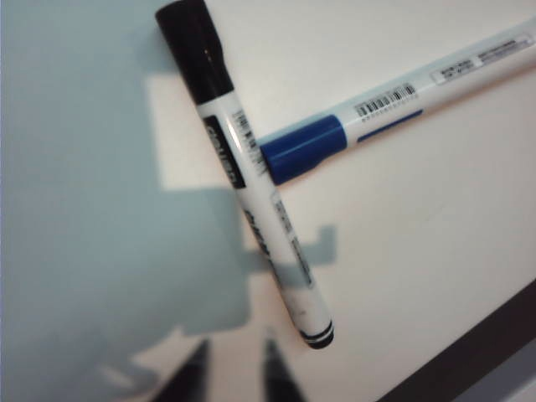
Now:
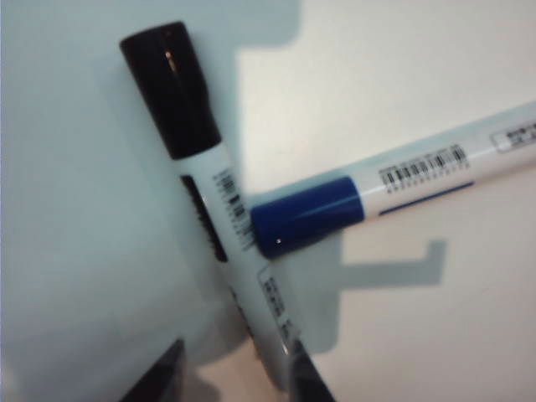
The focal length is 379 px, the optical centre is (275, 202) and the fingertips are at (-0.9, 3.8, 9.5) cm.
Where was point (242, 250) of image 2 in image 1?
[257, 176]
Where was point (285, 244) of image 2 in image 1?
[290, 172]
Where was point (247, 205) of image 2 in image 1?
[257, 142]
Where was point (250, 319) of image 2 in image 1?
[266, 237]
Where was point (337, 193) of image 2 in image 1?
[325, 126]
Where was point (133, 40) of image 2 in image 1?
[165, 11]
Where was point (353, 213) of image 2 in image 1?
[339, 140]
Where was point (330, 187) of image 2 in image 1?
[320, 122]
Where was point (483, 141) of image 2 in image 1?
[426, 78]
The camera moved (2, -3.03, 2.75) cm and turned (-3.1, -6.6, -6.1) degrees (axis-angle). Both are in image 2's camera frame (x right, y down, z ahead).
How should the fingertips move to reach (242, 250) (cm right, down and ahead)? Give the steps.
Match in image 1: (257, 176)
Lens distortion: small
Without the rotation = (257, 176) rotated by (3.1, 6.6, 6.1) degrees = (305, 156)
Shift in y = 156 - 250 = -94 px
Pixels from centre = 156 - 202 = -46 px
Depth = (focal length * move down - pixels from centre * move ahead) / shift = (379 * (-3.03) - (-46) * 2.75) / (-94) = (-1148.37 - (-126.5)) / (-94) = -1021.87 / (-94) = 10.9 cm
Right of the camera = (x - centre x) * depth / focal length = (242 - 275) * 10.9 / 379 = -0.9 cm
Down from the camera = (y - centre y) * depth / focal length = (250 - 202) * 10.9 / 379 = 1.4 cm
From the fingertips = (right, down, depth) - fingertips = (-0.9, 1.4, 10.9) - (-0.9, 3.8, 9.5) = (0.0, -2.4, 1.4) cm
Between the fingers? no
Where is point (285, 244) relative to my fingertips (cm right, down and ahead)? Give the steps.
Match in image 1: (290, 172)
Lens distortion: small
Without the rotation = (290, 172) rotated by (3.1, 6.6, 6.1) degrees = (339, 155)
Shift in y = 155 - 244 = -89 px
Pixels from centre = 155 - 202 = -47 px
Depth = (focal length * move down - pixels from centre * move ahead) / shift = (379 * (-3.03) - (-47) * 2.75) / (-89) = (-1148.37 - (-129.25)) / (-89) = -1019.12 / (-89) = 11.5 cm
Right of the camera = (x - centre x) * depth / focal length = (285 - 275) * 11.5 / 379 = 0.3 cm
Down from the camera = (y - centre y) * depth / focal length = (244 - 202) * 11.5 / 379 = 1.3 cm
From the fingertips = (right, down, depth) - fingertips = (0.3, 1.3, 11.5) - (-0.9, 3.8, 9.5) = (1.2, -2.5, 2.0) cm
Between the fingers? no
